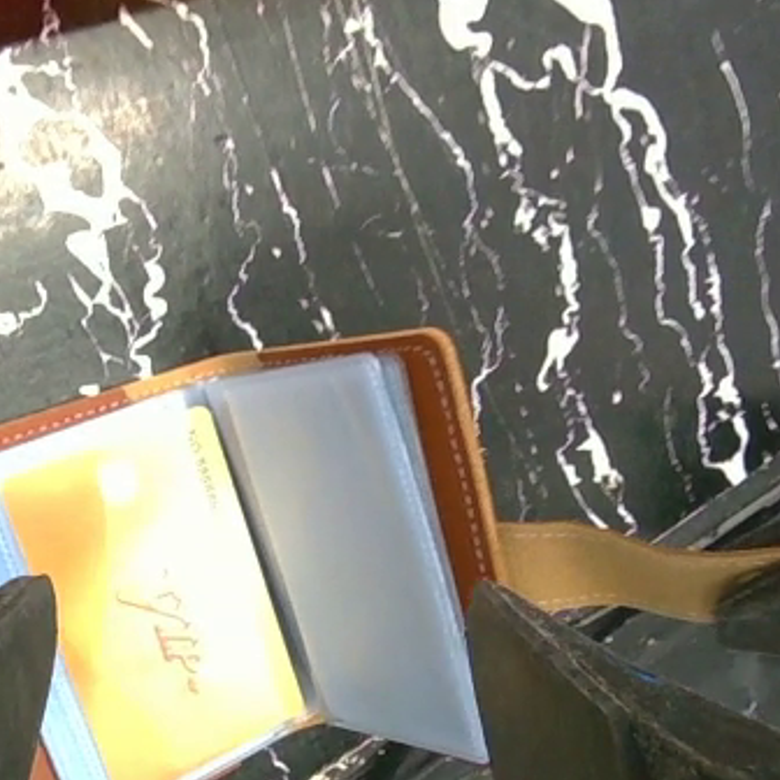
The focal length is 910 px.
Could you work out how far sideways the hand needs to shift to line up with the gold card at (154, 630)? A rough figure will do.
Answer: Probably 3 centimetres left.
how far till the fingertips are even with the gold card at (154, 630)
A rough figure will do.
Answer: About 4 centimetres.
